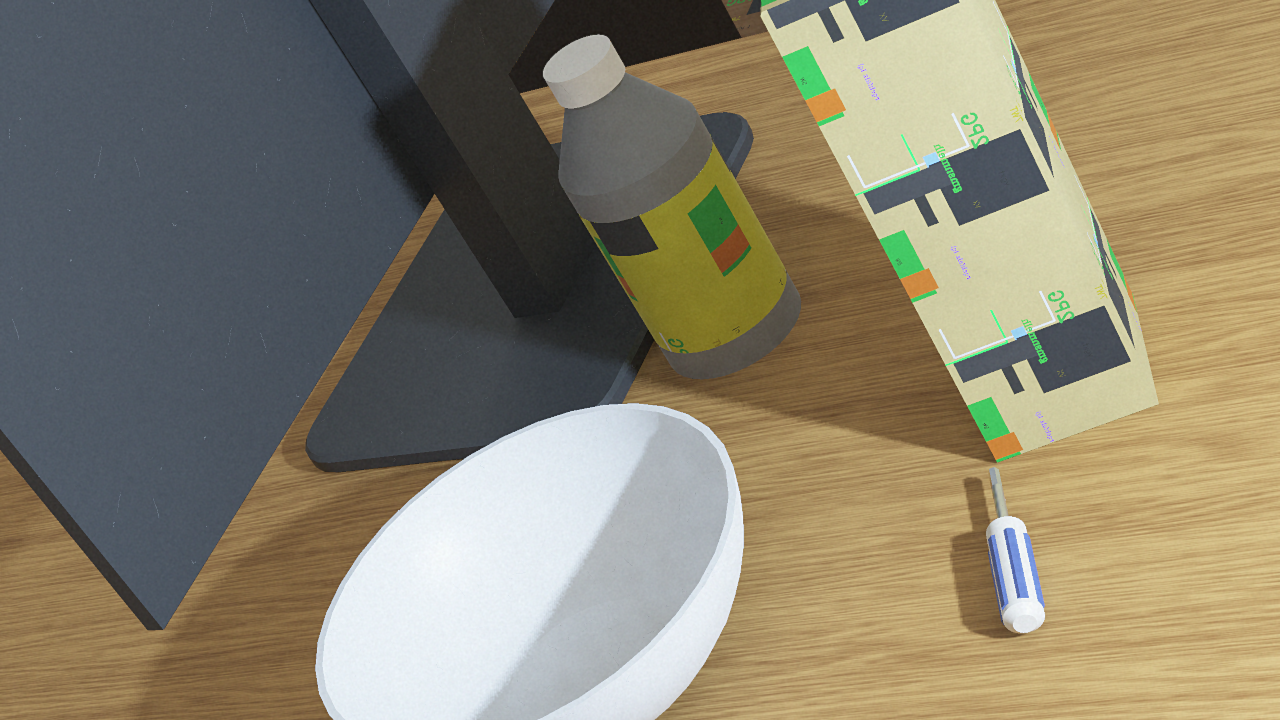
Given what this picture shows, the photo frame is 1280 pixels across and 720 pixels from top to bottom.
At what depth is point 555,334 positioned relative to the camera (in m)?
1.130

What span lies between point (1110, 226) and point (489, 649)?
296 mm

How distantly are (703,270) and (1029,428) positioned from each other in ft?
0.550

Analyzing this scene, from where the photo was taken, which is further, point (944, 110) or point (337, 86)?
point (337, 86)

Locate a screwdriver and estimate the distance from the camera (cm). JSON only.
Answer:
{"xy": [1013, 567], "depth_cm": 86.9}

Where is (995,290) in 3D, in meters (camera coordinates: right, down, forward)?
(0.124, -0.024, 0.892)

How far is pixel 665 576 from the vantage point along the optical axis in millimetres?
969

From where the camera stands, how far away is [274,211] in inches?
40.66

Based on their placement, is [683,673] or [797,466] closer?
[683,673]

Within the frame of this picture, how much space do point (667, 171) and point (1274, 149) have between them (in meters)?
0.238

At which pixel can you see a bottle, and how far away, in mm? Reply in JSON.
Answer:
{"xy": [668, 215], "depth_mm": 1018}

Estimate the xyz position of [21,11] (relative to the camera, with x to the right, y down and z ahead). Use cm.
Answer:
(-22.4, -12.6, 93.1)

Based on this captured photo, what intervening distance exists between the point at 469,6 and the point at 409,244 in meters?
0.164

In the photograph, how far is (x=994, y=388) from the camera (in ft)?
3.011

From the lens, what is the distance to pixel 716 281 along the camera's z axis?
3.404 ft

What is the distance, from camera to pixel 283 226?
1036mm

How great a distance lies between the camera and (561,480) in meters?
0.995

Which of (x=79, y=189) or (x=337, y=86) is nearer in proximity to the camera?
(x=79, y=189)

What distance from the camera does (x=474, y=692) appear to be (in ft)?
3.176
